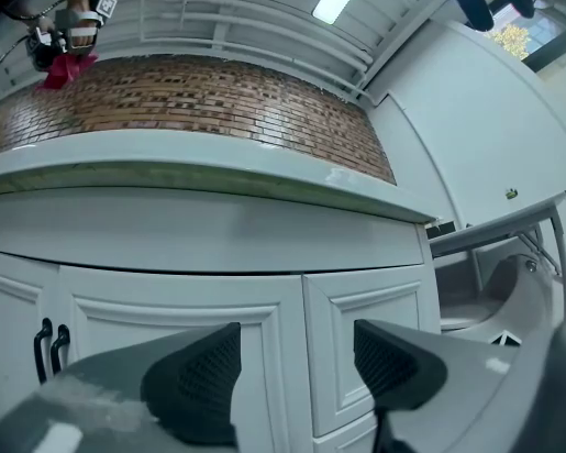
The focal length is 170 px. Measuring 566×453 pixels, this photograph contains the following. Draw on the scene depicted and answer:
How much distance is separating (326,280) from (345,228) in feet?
0.279

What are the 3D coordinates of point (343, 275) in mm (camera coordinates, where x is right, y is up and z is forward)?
(78, -63, 199)

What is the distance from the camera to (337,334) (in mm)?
170

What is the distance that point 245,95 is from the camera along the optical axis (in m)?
0.961

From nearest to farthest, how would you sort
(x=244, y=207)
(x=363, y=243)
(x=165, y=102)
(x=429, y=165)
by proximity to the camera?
(x=244, y=207)
(x=363, y=243)
(x=165, y=102)
(x=429, y=165)

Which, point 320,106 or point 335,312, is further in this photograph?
point 320,106

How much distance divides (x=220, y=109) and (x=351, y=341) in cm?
117.1

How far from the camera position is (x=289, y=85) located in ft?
3.895

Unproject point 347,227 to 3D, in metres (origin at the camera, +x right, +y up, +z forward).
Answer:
(0.095, 0.000, 0.233)

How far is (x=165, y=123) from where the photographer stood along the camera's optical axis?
0.710 meters

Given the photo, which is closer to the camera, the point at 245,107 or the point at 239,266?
the point at 239,266

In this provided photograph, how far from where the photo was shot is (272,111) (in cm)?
98.2

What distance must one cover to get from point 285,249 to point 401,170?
151.9 cm

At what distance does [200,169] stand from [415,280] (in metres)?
0.378

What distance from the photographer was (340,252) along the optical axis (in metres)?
0.214

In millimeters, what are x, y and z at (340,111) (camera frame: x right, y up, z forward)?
(505, 1057, 1301)

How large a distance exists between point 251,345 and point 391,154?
1.722 metres

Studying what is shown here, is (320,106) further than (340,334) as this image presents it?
Yes

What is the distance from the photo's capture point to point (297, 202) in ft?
0.714

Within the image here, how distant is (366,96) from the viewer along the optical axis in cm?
148.3

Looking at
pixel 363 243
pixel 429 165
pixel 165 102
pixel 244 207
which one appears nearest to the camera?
pixel 244 207

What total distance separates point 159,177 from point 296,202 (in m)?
0.162

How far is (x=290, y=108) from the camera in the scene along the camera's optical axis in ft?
3.489
